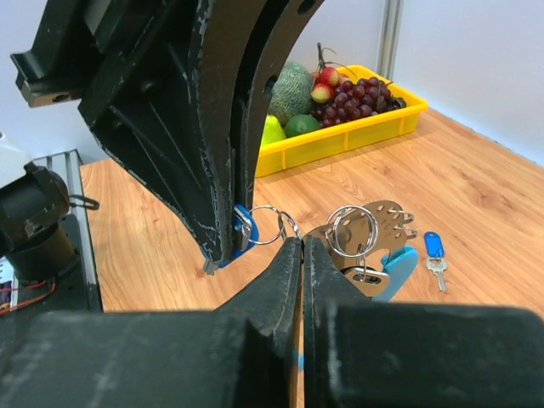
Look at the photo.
farther one between the spot at <468, 95> and the spot at <229, 189> - the spot at <468, 95>
range to the spot at <65, 280> - 18 in
farthest of the spot at <250, 176> and the spot at <180, 250> - the spot at <180, 250>
greater camera distance (the spot at <506, 36>, the spot at <495, 246>) - the spot at <506, 36>
